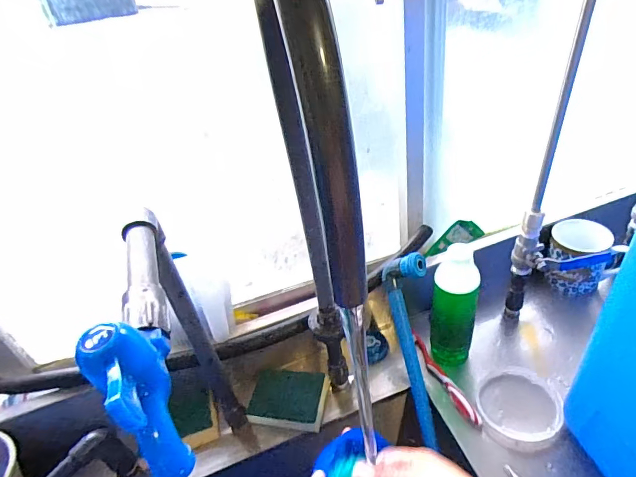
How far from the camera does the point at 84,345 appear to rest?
200 millimetres

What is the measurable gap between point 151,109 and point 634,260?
3.090ft

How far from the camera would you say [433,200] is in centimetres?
70.9

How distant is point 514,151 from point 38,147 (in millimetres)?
822

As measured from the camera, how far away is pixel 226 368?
58.6 centimetres

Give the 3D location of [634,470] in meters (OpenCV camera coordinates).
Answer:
(0.309, 0.226, 0.369)

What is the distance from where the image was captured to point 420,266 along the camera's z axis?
1.830ft

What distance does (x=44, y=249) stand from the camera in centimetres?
74.2

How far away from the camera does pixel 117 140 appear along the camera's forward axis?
2.933ft

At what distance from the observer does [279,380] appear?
64.1 cm

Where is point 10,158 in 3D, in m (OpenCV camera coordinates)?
(-0.488, -0.129, 0.710)

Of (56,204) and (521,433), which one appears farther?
(56,204)

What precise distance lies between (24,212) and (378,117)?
1.958 ft

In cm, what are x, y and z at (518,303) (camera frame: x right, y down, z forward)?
(32.1, 10.4, 62.4)

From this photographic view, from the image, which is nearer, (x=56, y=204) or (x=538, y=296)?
(x=538, y=296)

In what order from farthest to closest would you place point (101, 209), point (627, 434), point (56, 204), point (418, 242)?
point (101, 209) → point (56, 204) → point (418, 242) → point (627, 434)

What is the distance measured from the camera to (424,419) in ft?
1.834

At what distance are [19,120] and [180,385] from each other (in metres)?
0.525

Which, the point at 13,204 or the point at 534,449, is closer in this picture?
the point at 534,449

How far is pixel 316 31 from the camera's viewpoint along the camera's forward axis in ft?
0.533

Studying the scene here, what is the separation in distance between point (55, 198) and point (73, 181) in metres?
0.052

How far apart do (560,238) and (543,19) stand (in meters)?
0.338

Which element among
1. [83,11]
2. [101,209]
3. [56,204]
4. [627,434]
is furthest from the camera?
[101,209]
